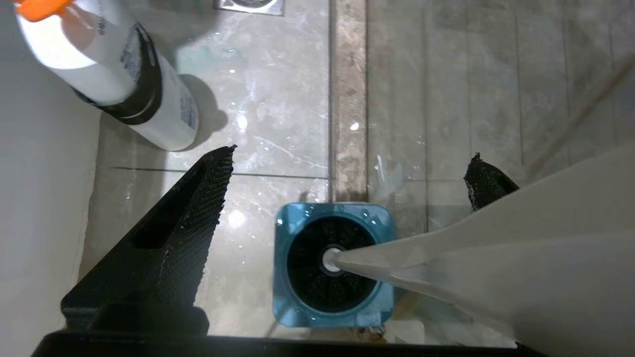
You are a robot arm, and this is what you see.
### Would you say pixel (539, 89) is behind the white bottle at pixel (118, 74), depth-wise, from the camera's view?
yes

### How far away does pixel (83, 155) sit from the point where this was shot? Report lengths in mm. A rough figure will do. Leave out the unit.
390

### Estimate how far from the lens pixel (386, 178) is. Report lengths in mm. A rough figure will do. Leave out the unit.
412

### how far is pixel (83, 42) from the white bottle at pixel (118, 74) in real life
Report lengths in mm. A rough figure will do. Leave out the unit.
32

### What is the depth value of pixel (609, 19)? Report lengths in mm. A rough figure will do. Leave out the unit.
517

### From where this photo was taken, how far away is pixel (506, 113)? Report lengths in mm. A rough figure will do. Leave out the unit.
469

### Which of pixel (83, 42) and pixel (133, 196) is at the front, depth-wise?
pixel (83, 42)

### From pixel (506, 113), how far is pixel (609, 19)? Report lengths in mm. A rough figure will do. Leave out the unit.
259

